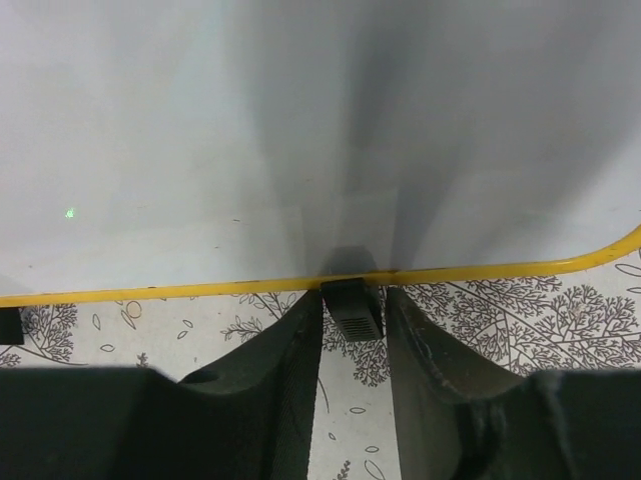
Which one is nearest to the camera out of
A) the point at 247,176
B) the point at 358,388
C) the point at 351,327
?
the point at 247,176

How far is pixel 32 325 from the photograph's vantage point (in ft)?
0.660

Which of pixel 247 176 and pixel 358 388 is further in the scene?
pixel 358 388

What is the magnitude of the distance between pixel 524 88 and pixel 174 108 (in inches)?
2.52

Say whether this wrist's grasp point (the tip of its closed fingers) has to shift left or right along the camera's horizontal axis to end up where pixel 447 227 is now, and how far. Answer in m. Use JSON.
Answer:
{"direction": "right", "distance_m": 0.019}

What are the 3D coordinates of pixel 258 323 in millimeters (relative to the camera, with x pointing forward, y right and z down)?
(172, -24, 33)

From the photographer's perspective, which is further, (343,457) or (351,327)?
(343,457)

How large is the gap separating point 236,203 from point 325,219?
0.071ft

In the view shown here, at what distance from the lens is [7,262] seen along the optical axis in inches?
5.69

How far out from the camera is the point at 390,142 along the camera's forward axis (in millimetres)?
86

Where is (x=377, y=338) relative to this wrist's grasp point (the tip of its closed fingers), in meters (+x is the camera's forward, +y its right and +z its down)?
(-0.003, 0.007, 0.013)

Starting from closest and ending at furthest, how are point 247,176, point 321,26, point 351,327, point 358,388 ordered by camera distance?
point 321,26
point 247,176
point 351,327
point 358,388

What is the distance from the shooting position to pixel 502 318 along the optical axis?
14.7cm

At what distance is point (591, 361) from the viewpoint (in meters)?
0.139

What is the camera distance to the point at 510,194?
0.307 feet

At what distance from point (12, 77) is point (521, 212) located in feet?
0.348

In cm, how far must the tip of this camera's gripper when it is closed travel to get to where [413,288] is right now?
2.3

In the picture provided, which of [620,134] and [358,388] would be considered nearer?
[620,134]

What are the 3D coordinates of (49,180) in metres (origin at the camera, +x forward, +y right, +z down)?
(0.107, -0.063, -0.014)

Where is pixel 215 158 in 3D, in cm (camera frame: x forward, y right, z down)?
(9.4, -2.2, -1.7)

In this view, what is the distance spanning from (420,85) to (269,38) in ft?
0.086

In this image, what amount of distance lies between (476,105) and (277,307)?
11.5cm

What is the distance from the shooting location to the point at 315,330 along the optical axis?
11.8 centimetres

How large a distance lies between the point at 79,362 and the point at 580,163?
0.204 metres

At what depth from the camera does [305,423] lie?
9.9 centimetres

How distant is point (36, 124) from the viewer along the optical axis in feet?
0.302

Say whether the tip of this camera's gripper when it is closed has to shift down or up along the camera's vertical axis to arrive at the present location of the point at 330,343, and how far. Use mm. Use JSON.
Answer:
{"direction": "down", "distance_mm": 19}
